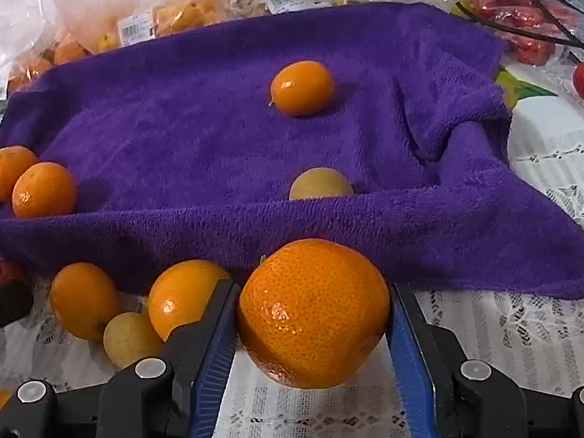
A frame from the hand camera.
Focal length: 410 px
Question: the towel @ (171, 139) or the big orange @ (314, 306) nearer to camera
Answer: the big orange

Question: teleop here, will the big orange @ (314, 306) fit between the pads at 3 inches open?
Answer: yes

